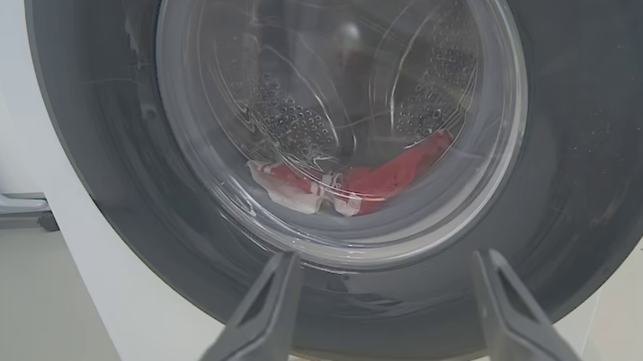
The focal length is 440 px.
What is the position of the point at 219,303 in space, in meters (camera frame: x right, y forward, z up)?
(-0.087, 0.389, -0.107)

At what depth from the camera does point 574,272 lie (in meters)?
0.306

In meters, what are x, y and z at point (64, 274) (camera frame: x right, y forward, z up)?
(-0.473, 0.864, -0.176)

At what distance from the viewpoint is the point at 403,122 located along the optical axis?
42.1 cm

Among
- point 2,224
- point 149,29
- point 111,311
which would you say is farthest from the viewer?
point 2,224

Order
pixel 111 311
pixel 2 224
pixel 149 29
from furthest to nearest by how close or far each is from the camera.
pixel 2 224 → pixel 111 311 → pixel 149 29

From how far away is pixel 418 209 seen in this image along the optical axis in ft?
1.395

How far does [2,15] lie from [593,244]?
1.518 feet

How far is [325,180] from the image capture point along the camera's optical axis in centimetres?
44.7

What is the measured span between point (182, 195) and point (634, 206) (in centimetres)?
35.4

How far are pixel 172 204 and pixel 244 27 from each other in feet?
0.528

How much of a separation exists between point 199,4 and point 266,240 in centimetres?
20.2

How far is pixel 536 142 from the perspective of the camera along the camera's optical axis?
13.55 inches

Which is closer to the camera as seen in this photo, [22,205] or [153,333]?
[153,333]

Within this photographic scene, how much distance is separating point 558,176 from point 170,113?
32.1 centimetres

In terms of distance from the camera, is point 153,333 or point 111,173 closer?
point 111,173

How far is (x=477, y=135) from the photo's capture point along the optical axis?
39.1 cm

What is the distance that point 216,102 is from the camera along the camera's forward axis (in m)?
0.406

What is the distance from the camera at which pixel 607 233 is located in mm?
293

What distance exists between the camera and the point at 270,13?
1.273 ft

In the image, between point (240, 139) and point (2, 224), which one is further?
point (2, 224)

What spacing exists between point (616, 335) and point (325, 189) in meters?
0.678

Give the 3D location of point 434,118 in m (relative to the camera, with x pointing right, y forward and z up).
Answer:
(0.107, 0.409, 0.059)
